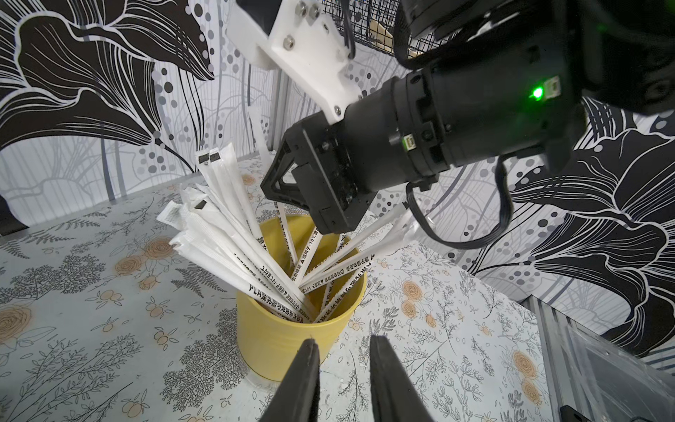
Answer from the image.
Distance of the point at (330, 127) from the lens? 14.0 centimeters, roughly.
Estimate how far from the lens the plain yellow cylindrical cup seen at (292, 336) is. Depth: 18.0 centimeters.
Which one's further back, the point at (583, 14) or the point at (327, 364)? It's the point at (327, 364).
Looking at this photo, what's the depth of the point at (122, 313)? 27.6 centimeters.
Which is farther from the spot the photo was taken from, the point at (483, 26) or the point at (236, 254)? The point at (236, 254) is further away.
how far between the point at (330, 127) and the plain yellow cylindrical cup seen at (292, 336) approx 14.4 centimeters
